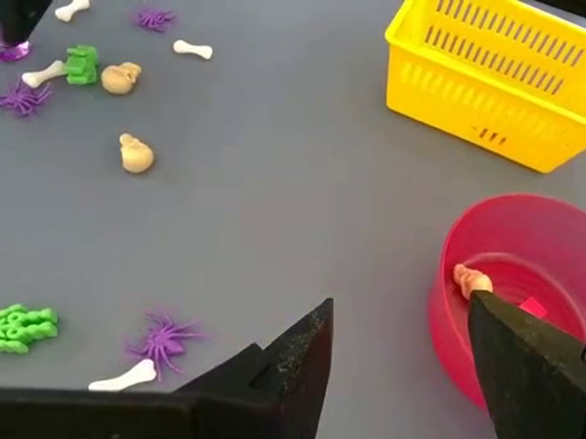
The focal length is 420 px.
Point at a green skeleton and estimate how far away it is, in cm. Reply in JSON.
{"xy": [17, 326], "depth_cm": 17.1}
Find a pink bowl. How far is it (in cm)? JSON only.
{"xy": [559, 262], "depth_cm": 24.1}
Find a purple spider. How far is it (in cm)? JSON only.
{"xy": [24, 98], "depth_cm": 24.1}
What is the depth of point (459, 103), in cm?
27.3
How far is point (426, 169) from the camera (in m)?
0.28
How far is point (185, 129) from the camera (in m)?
0.26
